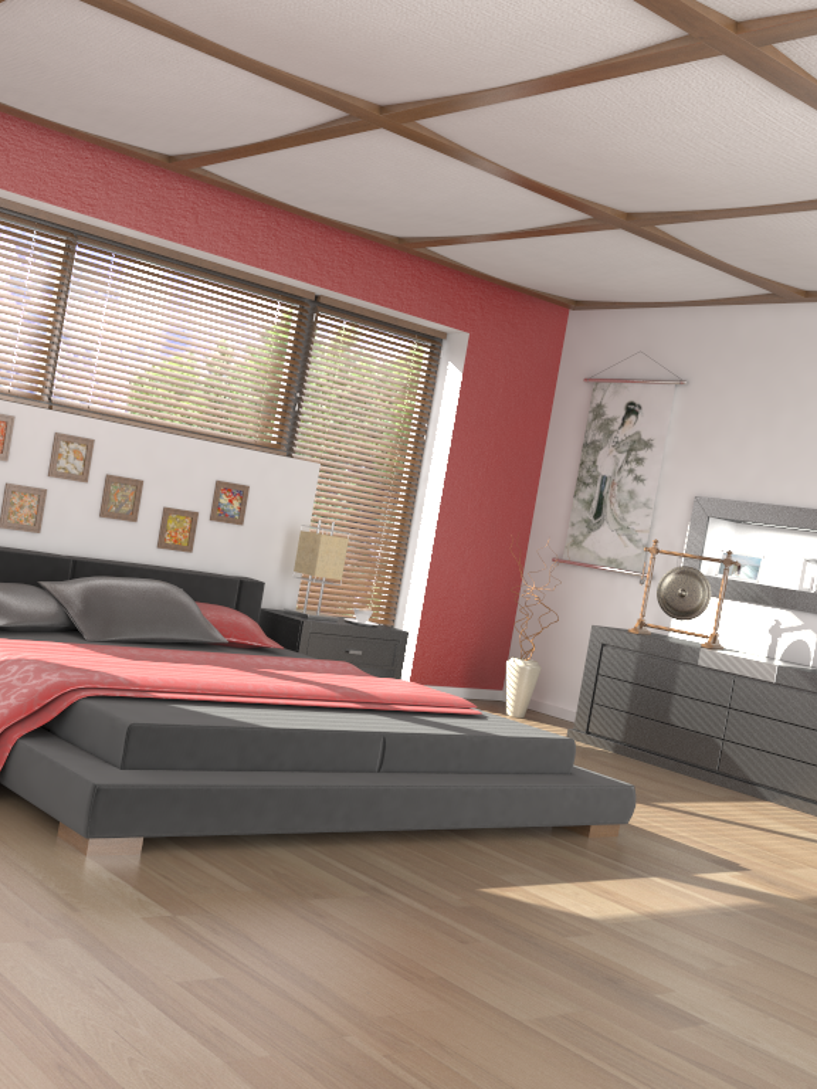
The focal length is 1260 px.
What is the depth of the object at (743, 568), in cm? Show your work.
Edges: (731, 555), (762, 560)
Physical size ≈ 16.4 cm
Size in the image = sqrt((762 - 731)^2 + (560 - 555)^2) = 31 px
Distance from the camera = focal length * physical size / size in the image = 1260 * 16.4 / 31 = 666.6 cm
